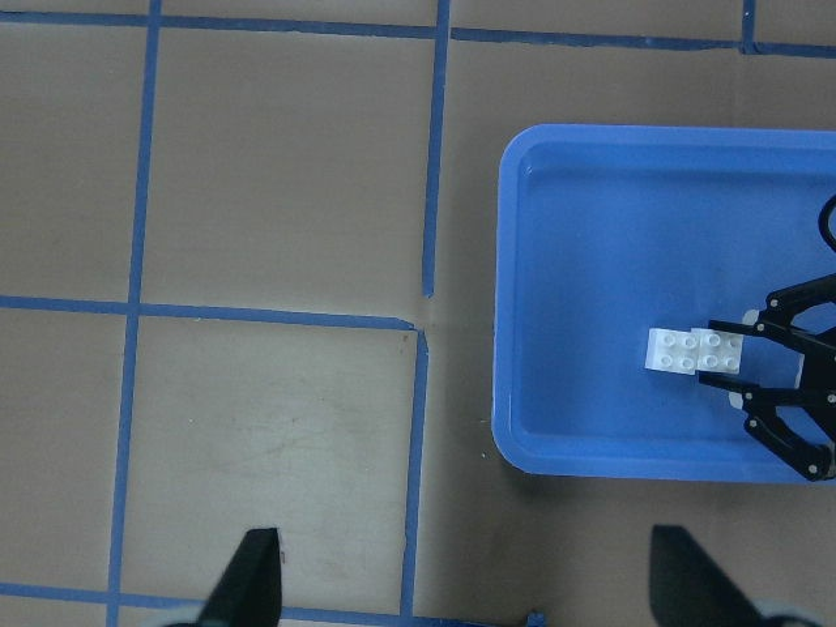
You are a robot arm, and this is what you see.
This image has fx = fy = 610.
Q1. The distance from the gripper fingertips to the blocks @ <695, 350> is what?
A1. Around 36.5 centimetres

